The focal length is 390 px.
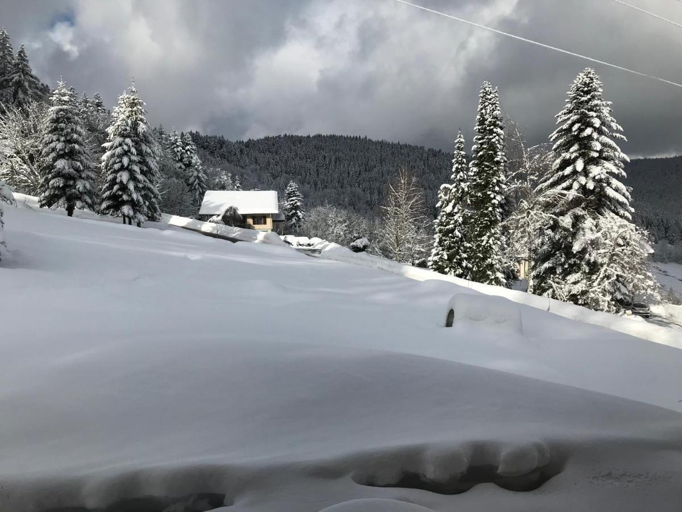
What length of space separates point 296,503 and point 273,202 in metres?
49.8

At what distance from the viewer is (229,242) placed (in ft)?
66.2

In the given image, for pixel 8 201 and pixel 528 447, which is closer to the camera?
pixel 528 447

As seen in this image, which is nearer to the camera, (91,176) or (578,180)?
(578,180)

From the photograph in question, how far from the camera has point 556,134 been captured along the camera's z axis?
18.9m

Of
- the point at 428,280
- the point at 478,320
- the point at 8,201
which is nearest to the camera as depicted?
the point at 478,320

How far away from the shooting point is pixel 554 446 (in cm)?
242

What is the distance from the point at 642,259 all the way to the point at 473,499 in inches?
827

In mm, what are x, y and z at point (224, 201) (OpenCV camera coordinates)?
(-14453, -6749, 48875)

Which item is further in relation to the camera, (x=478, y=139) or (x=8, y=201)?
(x=478, y=139)

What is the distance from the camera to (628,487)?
2.17 meters

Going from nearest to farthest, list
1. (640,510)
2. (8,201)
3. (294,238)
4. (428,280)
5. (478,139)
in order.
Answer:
(640,510)
(8,201)
(428,280)
(478,139)
(294,238)

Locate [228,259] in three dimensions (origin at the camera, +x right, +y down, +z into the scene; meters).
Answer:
(-3.85, 0.11, 13.42)

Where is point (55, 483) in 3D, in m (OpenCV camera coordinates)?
(-1.47, 1.17, 2.03)

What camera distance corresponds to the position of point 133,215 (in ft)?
85.9

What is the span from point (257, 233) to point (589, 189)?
19.0 meters

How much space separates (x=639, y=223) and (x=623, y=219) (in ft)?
24.6

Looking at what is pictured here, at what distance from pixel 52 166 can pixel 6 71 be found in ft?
67.2

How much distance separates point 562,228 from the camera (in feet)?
60.4

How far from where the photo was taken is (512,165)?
23703 mm

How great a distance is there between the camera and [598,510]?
6.50ft

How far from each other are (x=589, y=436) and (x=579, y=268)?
18.4 m

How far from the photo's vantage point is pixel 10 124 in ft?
90.1
